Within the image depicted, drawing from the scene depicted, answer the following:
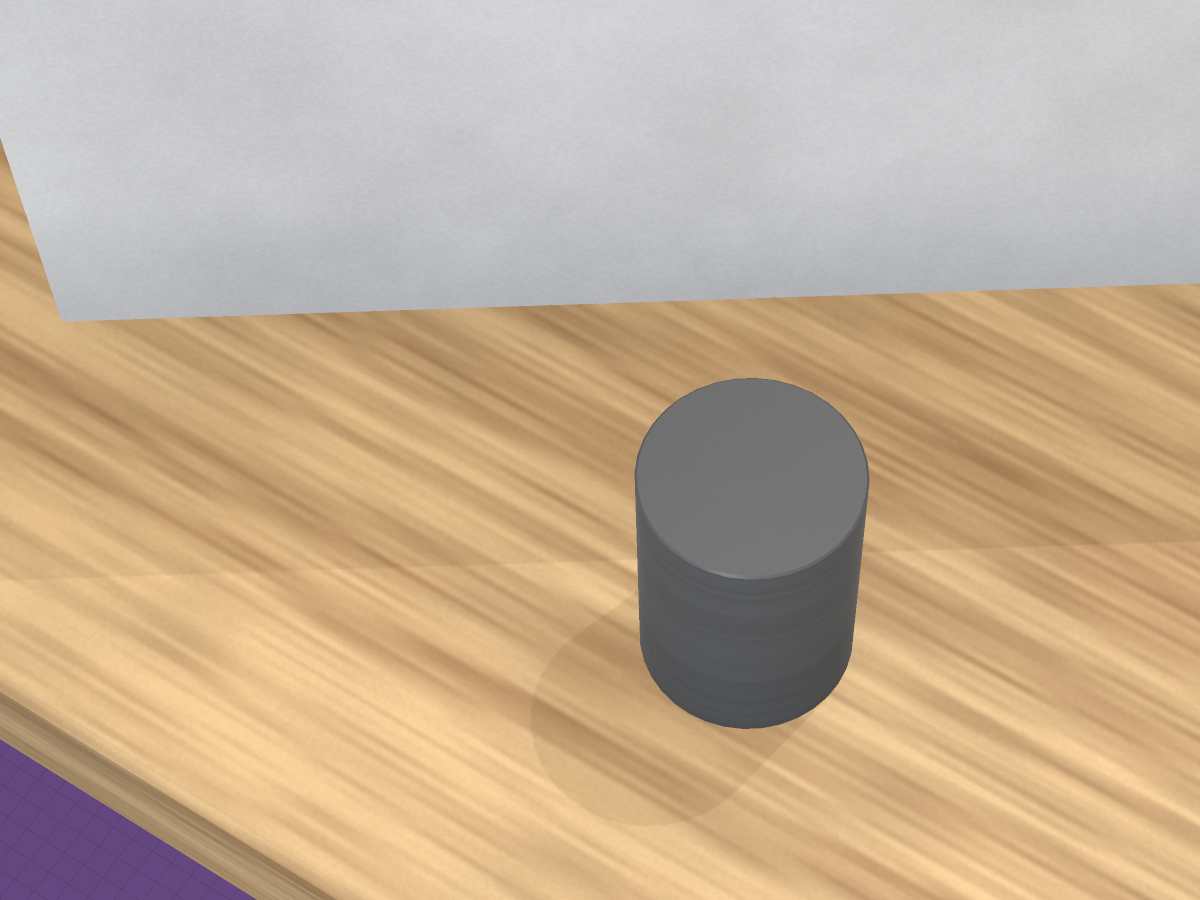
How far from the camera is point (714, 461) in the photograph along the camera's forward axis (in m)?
0.436

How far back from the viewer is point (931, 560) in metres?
0.485

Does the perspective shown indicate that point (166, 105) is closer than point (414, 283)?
Yes

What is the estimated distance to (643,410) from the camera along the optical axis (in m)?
0.502

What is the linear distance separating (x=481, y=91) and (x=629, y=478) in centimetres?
7.5

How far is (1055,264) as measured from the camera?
507mm

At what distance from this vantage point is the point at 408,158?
476 millimetres

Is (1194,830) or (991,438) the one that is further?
(991,438)

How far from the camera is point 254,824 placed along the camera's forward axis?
46.3 cm

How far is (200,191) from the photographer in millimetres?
483

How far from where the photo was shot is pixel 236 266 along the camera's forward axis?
50.2 centimetres

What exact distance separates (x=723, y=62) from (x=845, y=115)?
2.5 cm

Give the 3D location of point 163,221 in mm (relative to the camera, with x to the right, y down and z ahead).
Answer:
(-75, -39, 490)

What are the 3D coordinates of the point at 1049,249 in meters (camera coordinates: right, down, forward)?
(0.079, -0.035, 0.503)

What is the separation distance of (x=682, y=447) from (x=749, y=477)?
0.011m

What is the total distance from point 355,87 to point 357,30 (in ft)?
0.047
